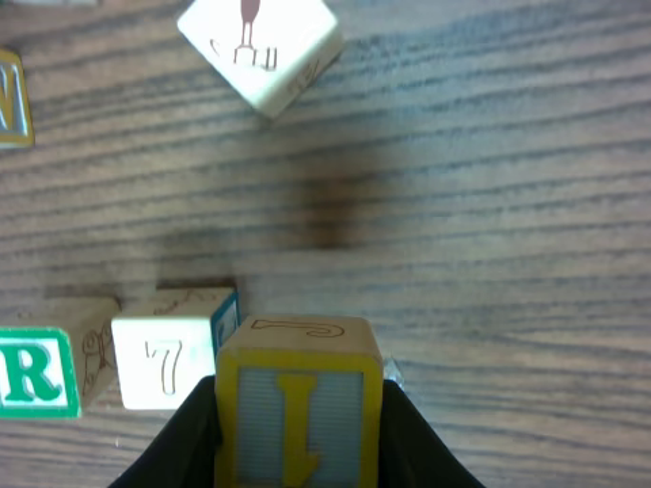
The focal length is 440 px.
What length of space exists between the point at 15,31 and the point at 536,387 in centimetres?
21.3

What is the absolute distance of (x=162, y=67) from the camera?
0.14 m

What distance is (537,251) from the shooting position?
5.69 inches

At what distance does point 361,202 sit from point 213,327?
0.200 feet

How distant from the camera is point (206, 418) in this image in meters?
0.07

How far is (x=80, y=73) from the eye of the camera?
143 millimetres

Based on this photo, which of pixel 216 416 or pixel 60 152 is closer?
pixel 216 416

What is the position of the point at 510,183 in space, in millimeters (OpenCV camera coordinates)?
(59, -19, 141)

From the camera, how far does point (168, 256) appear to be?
0.501 feet

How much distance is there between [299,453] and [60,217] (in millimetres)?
126

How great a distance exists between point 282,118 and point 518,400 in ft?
0.41

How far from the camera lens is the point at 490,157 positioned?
0.459ft

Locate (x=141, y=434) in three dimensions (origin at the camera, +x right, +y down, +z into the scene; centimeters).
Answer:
(-7.1, 7.3, 16.7)

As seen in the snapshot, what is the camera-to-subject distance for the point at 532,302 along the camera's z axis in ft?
0.48

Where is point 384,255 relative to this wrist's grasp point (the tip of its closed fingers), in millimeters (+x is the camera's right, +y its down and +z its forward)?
(22, -31, 53)

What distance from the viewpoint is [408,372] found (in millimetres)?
155

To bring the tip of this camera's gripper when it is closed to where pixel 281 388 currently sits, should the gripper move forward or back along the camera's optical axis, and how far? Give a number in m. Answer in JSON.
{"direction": "back", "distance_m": 0.018}

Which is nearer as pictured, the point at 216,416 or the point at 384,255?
the point at 216,416

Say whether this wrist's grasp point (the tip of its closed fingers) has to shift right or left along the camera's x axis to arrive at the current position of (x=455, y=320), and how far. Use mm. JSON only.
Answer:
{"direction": "right", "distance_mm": 47}

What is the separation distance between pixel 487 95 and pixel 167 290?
12.4cm

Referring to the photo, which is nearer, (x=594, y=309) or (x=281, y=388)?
(x=281, y=388)

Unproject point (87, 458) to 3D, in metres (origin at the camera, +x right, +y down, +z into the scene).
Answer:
(-0.094, 0.085, 0.171)

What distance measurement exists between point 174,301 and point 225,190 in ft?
0.13

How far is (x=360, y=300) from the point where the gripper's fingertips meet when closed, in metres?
0.06

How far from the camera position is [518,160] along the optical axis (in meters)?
0.14
